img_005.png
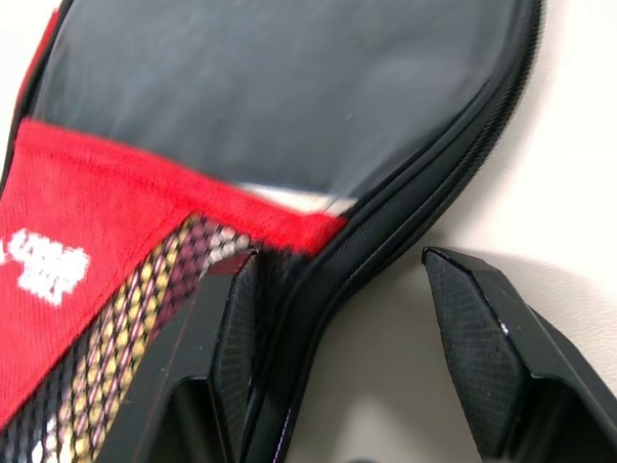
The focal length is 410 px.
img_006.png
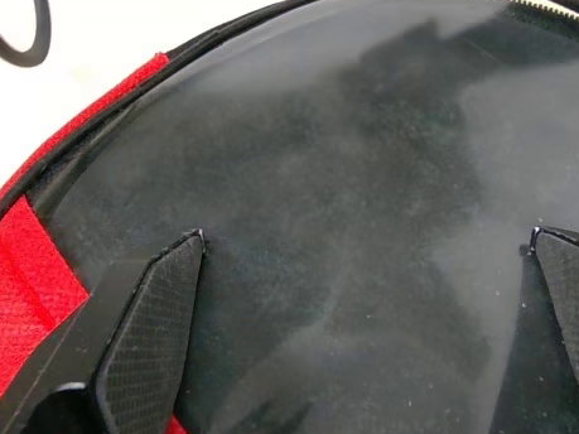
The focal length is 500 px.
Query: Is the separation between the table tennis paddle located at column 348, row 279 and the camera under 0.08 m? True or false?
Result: false
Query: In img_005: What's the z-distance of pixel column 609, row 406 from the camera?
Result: about 0.060 m
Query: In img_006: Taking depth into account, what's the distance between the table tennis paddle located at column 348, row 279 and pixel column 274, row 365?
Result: about 0.023 m
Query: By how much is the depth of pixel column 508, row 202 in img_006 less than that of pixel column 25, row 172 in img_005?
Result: 0.040 m
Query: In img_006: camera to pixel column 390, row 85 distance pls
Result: about 0.123 m
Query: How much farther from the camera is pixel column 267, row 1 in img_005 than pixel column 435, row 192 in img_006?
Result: 0.024 m
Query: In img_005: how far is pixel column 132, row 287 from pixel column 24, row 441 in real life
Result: about 0.048 m
